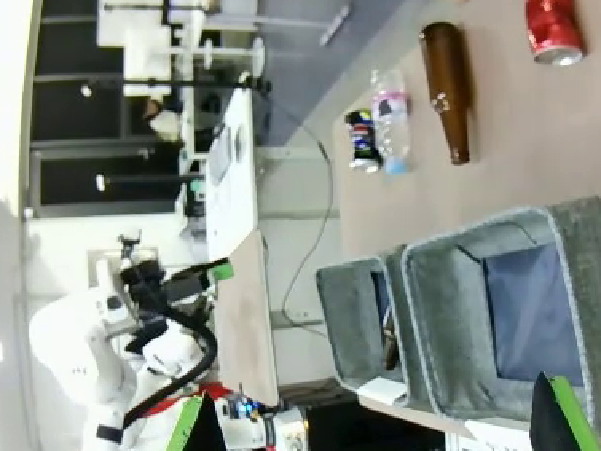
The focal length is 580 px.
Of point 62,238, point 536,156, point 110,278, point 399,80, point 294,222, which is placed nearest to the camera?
point 536,156

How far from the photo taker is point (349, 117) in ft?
3.365

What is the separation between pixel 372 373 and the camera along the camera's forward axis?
1020 millimetres

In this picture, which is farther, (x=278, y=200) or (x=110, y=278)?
(x=278, y=200)

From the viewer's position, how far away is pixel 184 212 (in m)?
5.818

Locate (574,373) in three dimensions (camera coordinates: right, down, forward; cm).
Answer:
(29.0, 15.6, 55.6)

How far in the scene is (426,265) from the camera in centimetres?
70.8

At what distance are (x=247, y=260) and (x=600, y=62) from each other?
5.904 feet

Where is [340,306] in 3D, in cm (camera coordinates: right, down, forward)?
(7.1, 14.6, 103.7)

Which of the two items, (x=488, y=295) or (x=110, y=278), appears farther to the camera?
(x=110, y=278)

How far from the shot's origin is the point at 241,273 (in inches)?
90.08

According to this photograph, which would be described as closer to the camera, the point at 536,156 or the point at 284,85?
the point at 536,156

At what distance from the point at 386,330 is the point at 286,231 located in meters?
2.064

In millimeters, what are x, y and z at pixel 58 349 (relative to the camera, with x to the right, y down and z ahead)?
(-366, 179, 809)

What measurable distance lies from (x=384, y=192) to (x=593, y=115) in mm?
507

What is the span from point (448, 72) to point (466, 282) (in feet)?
0.896

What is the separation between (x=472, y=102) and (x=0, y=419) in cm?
443.9

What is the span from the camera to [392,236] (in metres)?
0.987

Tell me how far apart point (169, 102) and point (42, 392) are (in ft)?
9.944

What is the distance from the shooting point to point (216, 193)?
276.3 centimetres

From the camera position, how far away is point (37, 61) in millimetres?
5368

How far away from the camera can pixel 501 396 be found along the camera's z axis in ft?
2.149

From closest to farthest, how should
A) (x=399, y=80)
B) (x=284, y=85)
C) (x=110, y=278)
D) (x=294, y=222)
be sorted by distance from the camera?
(x=110, y=278) → (x=399, y=80) → (x=294, y=222) → (x=284, y=85)
